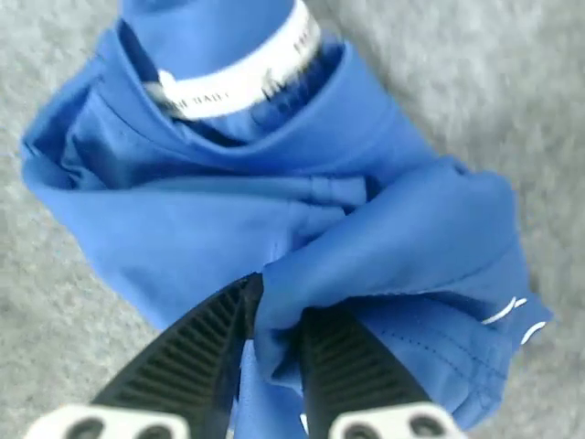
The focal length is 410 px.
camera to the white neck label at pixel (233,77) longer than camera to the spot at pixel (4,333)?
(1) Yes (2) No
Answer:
(2) No
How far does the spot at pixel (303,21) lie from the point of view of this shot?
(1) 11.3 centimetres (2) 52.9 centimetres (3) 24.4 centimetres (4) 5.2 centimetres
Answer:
(1) 11.3 centimetres
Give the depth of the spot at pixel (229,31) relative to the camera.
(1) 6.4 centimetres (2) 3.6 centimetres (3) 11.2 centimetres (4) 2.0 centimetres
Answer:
(3) 11.2 centimetres
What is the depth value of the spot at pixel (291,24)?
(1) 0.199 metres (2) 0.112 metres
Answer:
(2) 0.112 metres
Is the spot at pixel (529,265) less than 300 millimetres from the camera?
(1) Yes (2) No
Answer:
(1) Yes
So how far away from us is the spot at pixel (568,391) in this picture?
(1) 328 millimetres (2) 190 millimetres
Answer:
(2) 190 millimetres
